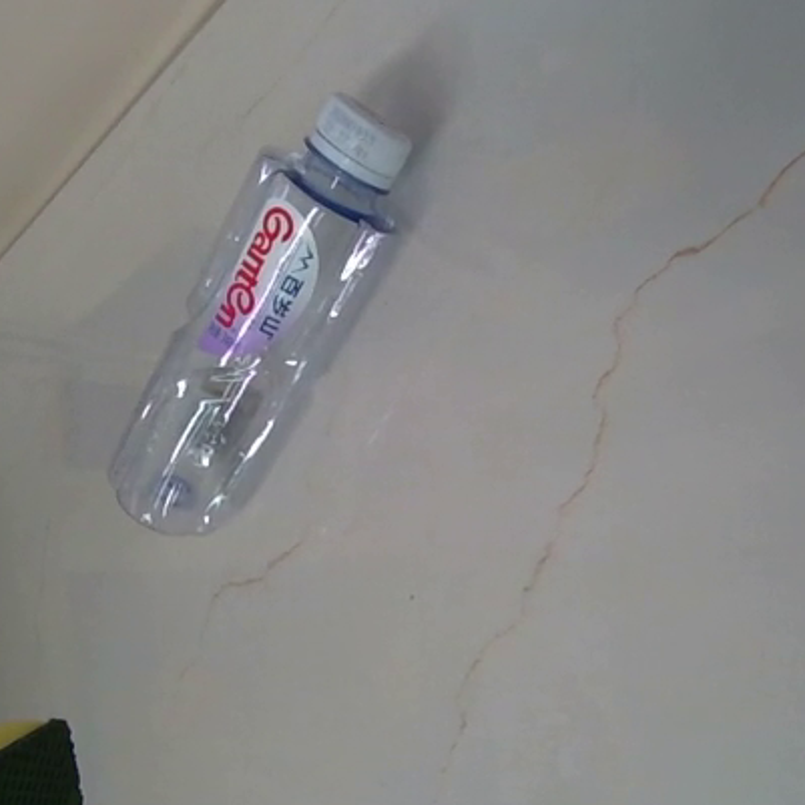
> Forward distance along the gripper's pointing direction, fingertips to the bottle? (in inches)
7.9 inches more.
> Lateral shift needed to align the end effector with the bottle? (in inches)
It comes to 2.2 inches to the left.
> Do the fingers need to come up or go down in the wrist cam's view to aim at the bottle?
Go up to aim at the bottle.
